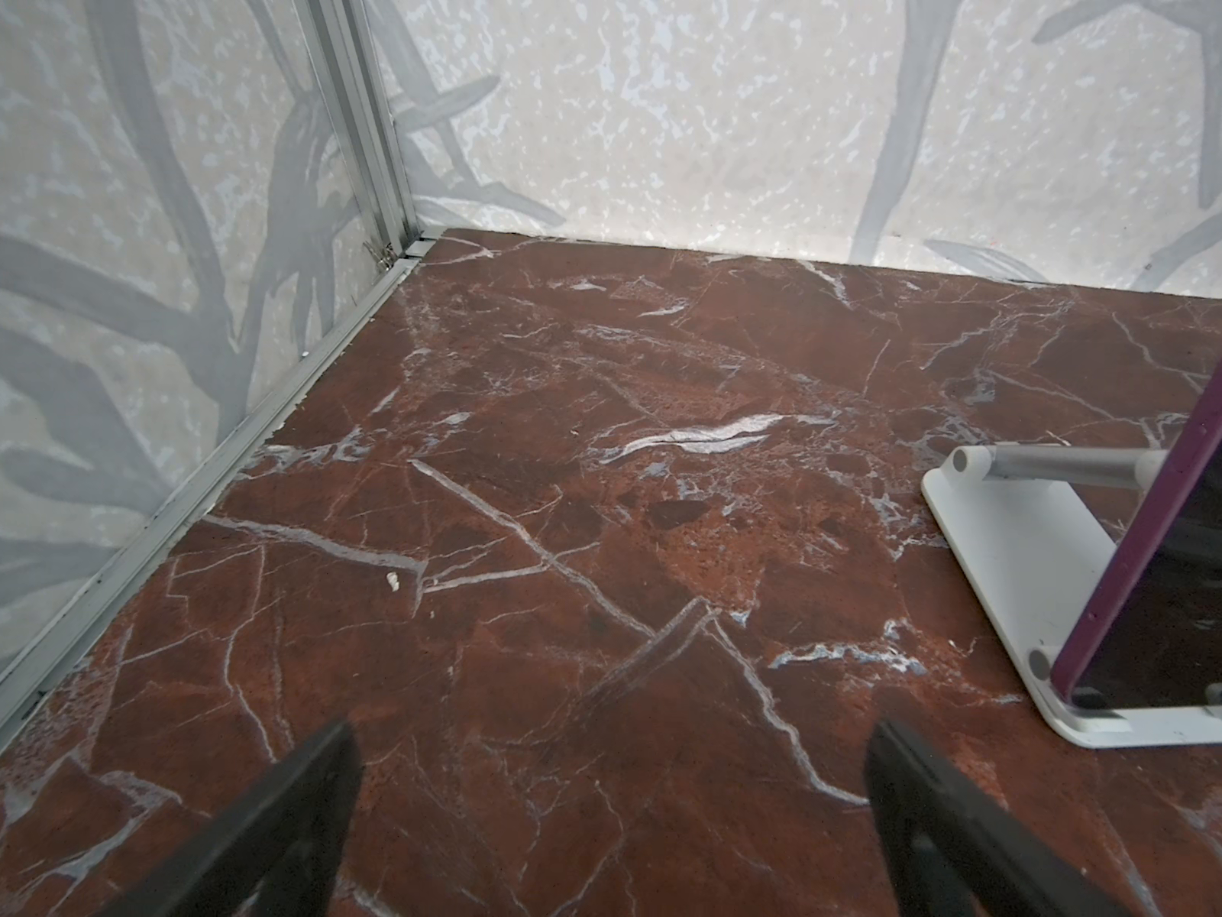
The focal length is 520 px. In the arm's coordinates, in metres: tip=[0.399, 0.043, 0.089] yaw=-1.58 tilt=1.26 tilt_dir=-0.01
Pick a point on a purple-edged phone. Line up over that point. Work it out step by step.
Purple-edged phone: at (1219, 600)
Going straight down, the gripper lands at: (611, 854)
Offset right in the image ≈ 0.167 m
Offset up in the image ≈ 0.041 m
Image right, in the arm's axes = (cos(yaw), sin(yaw)) = (cos(-1.58), sin(-1.58)) = (-0.009, -1.000)
Image up, in the arm's axes = (-sin(yaw), cos(yaw)) = (1.000, -0.009)
Move = offset right × image right + offset up × image up = 0.167 × (-0.009, -1.000) + 0.041 × (1.000, -0.009) = (0.039, -0.167) m
Target = tip + move = (0.399, 0.043) + (0.039, -0.167) = (0.438, -0.124) m
Length of the move = √(0.039² + (-0.167)²) = 0.171 m
Already lined up (within 0.02 m)? 0.171 ≥ 0.02, so no
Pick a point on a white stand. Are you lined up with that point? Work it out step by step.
White stand: at (1030, 545)
Going straight down, the gripper lands at: (611, 854)
Offset right in the image ≈ 0.170 m
Offset up in the image ≈ 0.091 m
Image right, in the arm's axes = (cos(yaw), sin(yaw)) = (cos(-1.58), sin(-1.58)) = (-0.009, -1.000)
Image up, in the arm's axes = (-sin(yaw), cos(yaw)) = (1.000, -0.009)
Move = offset right × image right + offset up × image up = 0.170 × (-0.009, -1.000) + 0.091 × (1.000, -0.009) = (0.089, -0.171) m
Target = tip + move = (0.399, 0.043) + (0.089, -0.171) = (0.488, -0.128) m
Length of the move = √(0.089² + (-0.171)²) = 0.193 m
Lined up (within 0.02 m)? 0.193 ≥ 0.02, so no
